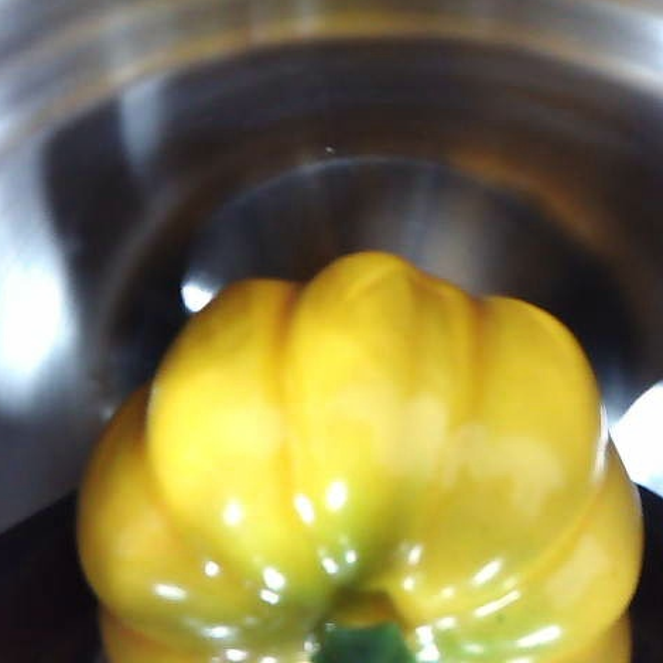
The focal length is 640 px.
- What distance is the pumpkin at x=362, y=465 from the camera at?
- 6.9 cm
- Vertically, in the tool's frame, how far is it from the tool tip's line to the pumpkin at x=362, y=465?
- up by 3.3 cm
